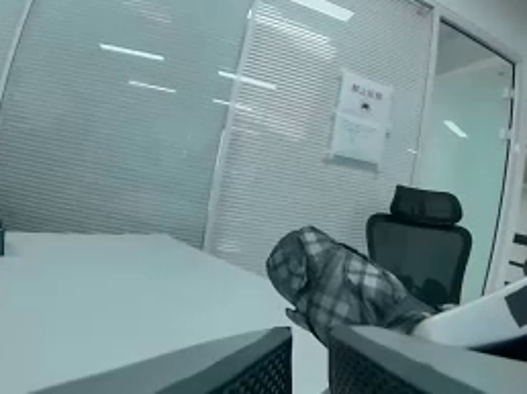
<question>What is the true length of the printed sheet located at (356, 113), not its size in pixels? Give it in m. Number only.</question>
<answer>0.46</answer>
